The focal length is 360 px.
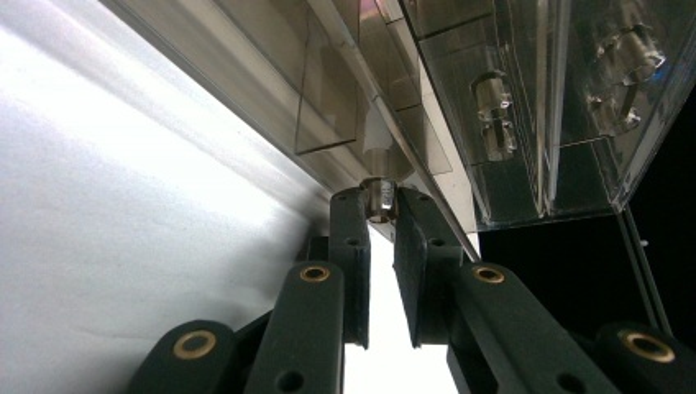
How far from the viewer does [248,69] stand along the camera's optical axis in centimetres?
9.3

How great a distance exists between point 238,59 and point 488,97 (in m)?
0.068

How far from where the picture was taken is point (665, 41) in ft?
0.295

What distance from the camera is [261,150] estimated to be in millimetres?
93

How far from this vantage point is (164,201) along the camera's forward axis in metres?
0.065

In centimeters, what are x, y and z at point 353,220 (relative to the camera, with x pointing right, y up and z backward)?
(0.1, -0.6, -8.5)

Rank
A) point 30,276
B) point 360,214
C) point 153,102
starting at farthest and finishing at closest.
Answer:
point 360,214, point 153,102, point 30,276

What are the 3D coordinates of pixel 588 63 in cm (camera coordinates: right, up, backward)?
(6.6, 3.7, -9.7)

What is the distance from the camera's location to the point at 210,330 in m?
0.054

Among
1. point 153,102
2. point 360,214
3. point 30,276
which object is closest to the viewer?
point 30,276

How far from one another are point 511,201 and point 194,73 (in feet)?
0.513

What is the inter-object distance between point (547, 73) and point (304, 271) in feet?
0.287

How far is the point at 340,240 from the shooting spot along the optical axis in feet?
0.252

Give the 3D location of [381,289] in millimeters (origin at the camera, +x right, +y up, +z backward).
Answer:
(14, -37, -144)

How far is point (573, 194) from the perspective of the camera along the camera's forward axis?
0.170 meters

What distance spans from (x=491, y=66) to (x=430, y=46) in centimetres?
2.0

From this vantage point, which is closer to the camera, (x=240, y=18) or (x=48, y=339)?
(x=48, y=339)

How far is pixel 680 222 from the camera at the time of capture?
2.854ft

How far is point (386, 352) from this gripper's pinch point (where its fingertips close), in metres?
0.058

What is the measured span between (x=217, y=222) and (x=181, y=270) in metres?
0.013

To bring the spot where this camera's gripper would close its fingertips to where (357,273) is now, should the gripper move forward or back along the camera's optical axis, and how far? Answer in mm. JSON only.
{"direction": "back", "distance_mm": 38}

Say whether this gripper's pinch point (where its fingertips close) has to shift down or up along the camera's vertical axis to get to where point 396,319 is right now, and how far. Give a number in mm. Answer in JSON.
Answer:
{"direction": "down", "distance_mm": 48}

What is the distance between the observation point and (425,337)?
3.09 inches

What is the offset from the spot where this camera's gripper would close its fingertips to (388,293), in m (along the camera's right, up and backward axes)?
(0.008, -0.034, -0.042)

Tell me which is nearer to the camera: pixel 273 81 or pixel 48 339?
pixel 48 339

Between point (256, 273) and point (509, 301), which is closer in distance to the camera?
point (509, 301)
